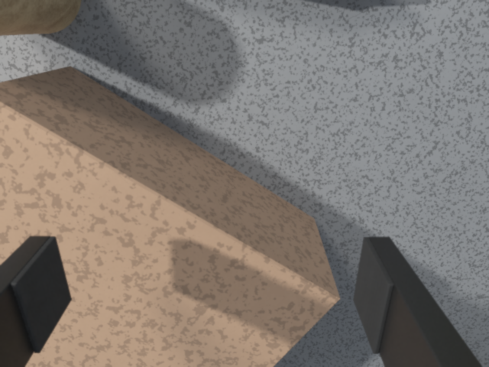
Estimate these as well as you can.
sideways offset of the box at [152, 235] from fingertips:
Left by 1.0 inches
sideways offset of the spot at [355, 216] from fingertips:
Right by 2.9 inches
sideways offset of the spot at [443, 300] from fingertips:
Right by 5.4 inches
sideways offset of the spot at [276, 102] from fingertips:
Right by 1.0 inches
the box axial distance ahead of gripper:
1.1 inches
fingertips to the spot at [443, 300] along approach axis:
3.6 inches
